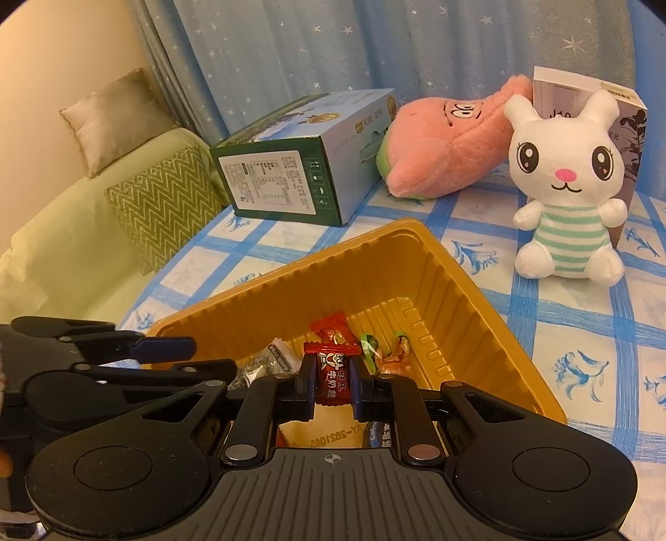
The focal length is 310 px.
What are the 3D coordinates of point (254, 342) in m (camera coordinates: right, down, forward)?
(-0.073, 0.051, 0.284)

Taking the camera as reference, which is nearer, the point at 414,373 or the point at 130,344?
the point at 130,344

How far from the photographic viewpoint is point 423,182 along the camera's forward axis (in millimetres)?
320

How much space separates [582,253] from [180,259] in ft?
1.71

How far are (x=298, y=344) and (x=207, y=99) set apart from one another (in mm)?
1180

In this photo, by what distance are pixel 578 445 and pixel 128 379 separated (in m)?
0.17

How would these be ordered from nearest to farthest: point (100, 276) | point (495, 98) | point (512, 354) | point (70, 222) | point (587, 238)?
point (512, 354), point (587, 238), point (495, 98), point (70, 222), point (100, 276)

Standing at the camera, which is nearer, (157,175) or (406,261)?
(406,261)

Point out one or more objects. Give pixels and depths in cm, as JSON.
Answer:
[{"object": "red candy", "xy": [329, 371], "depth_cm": 13.0}, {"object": "gold tray", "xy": [479, 333], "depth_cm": 19.0}]

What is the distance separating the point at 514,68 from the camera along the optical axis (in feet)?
1.27

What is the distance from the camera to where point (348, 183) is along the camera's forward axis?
1.265 ft

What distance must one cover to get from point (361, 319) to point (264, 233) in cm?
22.1

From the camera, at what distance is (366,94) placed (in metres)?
0.46

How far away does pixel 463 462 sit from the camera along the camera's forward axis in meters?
0.05

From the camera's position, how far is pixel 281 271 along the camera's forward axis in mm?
261

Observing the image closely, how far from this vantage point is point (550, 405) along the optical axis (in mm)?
134

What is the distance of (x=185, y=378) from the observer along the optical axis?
15.0cm

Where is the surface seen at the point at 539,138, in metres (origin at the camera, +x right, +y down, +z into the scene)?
(0.186, -0.135, 0.210)
